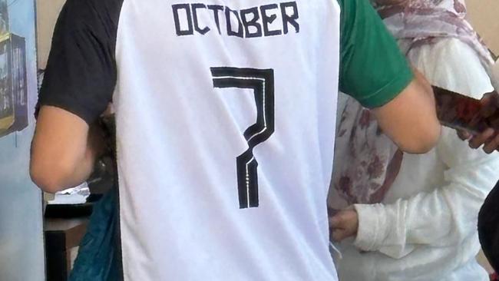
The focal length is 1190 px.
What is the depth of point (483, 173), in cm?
265.7
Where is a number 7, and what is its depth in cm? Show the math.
Position in the image: (256, 129)
Edge pixels: (249, 69), (252, 206)
Span in the image = √((252 − 249)² + (206 − 69)²) = 137 px
Real span ≈ 25.0 cm
Distance = focal length × real span / span in the image = 1190 × 25.0 / 137 = 217.2 cm
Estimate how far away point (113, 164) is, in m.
2.19
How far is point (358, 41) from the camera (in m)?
2.25
